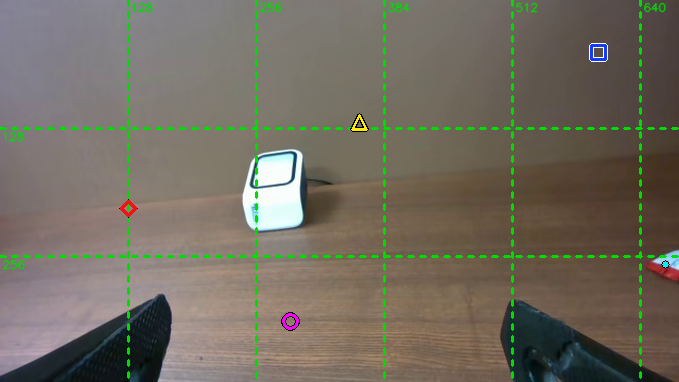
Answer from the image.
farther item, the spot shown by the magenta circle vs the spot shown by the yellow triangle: the spot shown by the yellow triangle
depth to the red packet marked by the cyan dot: 323 millimetres
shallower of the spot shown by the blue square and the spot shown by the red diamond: the spot shown by the blue square
